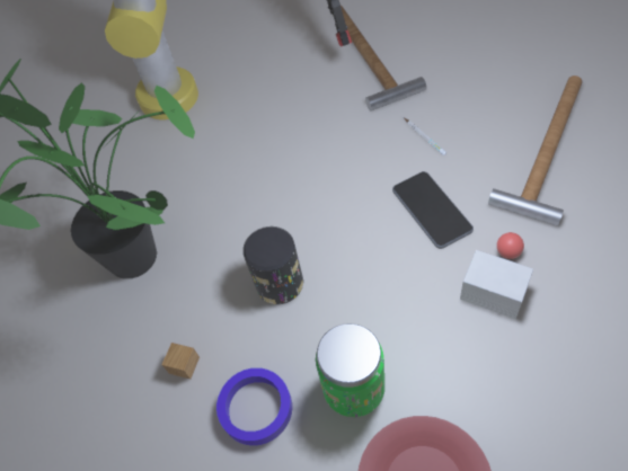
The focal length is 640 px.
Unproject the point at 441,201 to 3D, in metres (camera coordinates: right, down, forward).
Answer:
(0.205, -0.055, 1.030)

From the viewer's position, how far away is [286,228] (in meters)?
1.043

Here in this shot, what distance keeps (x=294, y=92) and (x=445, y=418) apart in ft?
2.173

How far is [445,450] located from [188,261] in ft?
1.588

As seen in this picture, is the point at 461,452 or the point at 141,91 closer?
the point at 461,452

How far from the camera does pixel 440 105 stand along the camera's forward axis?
1.154 meters

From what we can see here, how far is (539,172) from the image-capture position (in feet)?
3.340

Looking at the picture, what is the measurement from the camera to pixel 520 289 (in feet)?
2.883

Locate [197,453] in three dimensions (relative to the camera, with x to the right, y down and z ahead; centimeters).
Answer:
(-15.6, 29.3, 85.8)

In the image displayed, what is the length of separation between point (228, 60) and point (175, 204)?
14.04 inches

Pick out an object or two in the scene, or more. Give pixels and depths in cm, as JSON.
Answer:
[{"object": "hammer", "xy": [381, 72], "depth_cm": 118.1}, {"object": "can", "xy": [273, 265], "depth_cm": 87.8}, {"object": "phone", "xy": [432, 210], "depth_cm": 102.2}]

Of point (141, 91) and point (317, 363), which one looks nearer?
point (317, 363)

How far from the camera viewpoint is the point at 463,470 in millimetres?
803

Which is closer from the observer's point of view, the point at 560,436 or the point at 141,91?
the point at 560,436

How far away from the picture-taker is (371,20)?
4.266 ft

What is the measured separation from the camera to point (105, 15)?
1405 millimetres

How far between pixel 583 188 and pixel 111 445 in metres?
0.809

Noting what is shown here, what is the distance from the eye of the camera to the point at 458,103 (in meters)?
1.153
